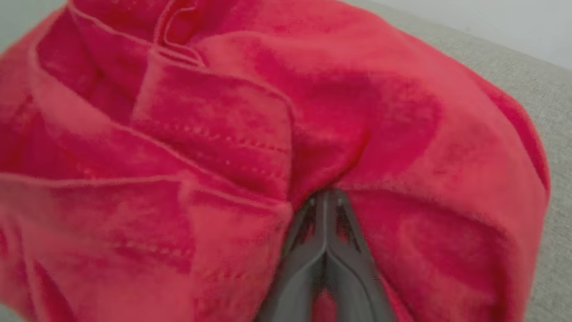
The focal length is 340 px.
The distance between the lens and the spot at [548, 127] is 157 mm.
Comparing how far the spot at [571, 92] and the spot at [222, 3] are from the camera, the farther is the spot at [571, 92].
Given the spot at [466, 0] and the spot at [537, 316], the farther one from the lens is the spot at [466, 0].
